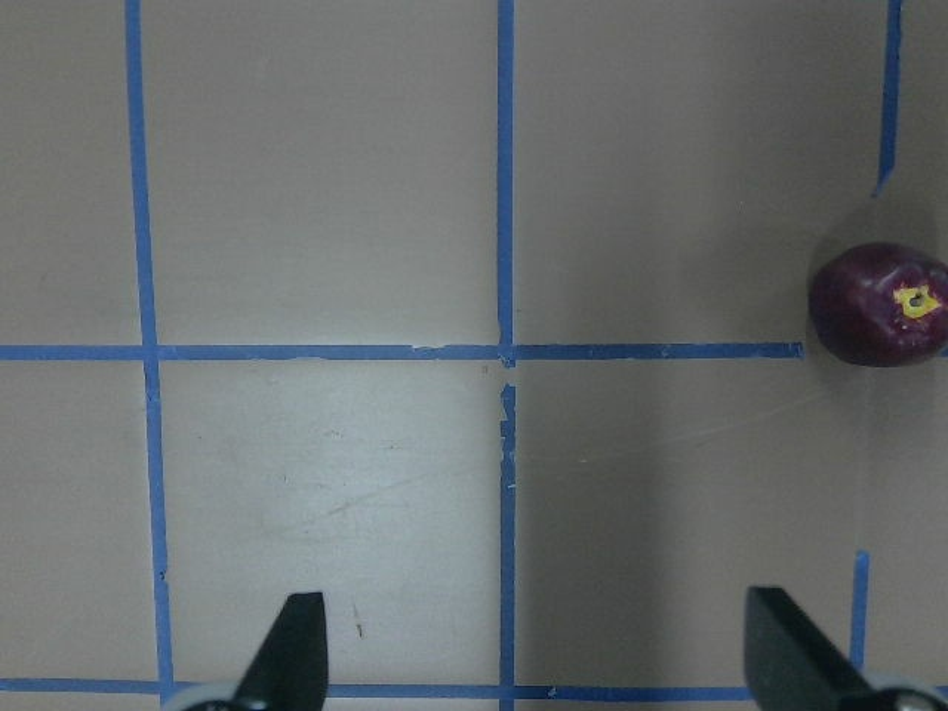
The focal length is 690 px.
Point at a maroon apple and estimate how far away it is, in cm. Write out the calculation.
Pixel: (880, 295)
Endpoints: (878, 243), (878, 366)
Size in the image = 366 − 243 = 123 px
Real size ≈ 7.1 cm
Depth = focal length × real size ÷ size in the image = 690 × 7.1 ÷ 123 = 39.8 cm
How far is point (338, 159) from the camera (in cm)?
44.2
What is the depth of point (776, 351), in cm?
45.0
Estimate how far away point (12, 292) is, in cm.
45.4
